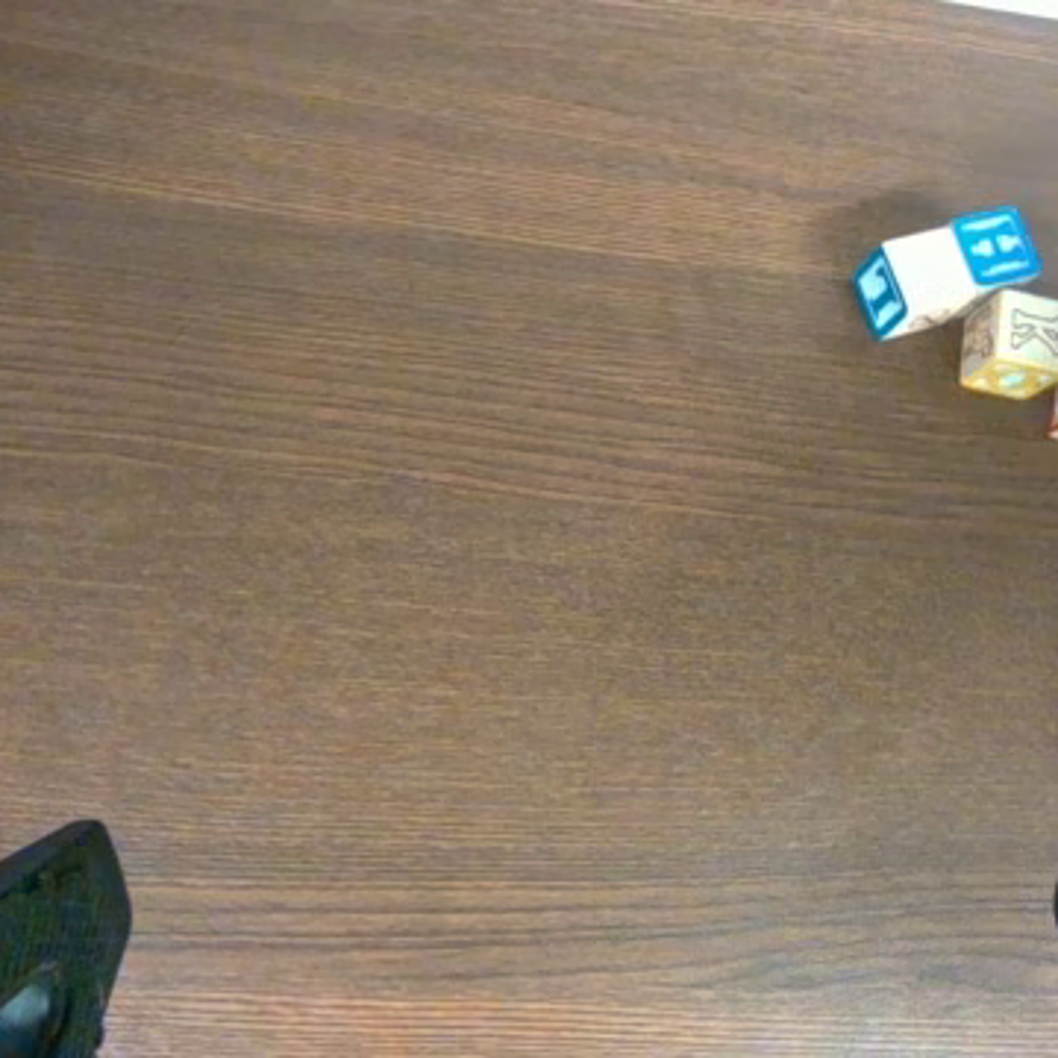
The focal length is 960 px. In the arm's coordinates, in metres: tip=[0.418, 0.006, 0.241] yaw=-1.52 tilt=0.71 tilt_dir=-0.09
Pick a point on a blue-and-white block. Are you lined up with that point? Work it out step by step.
Blue-and-white block: pixel (933, 268)
Where the gripper would land if lowered vertically: (506, 795)
Gap right in the picture ≈ 0.157 m
Gap up in the picture ≈ 0.201 m
Picture right, in the arm's axes = (cos(yaw), sin(yaw)) = (cos(-1.52), sin(-1.52)) = (0.051, -0.999)
Picture up, in the arm's axes = (-sin(yaw), cos(yaw)) = (0.999, 0.051)
Move = gap right × picture right + gap up × picture up = 0.157 × (0.051, -0.999) + 0.201 × (0.999, 0.051) = (0.209, -0.147) m
Target = tip + move = (0.418, 0.006) + (0.209, -0.147) = (0.627, -0.141) m
Distance to move = √(0.209² + (-0.147)²) = 0.256 m
Lined up (within 0.02 m)? 0.256 ≥ 0.02, so no
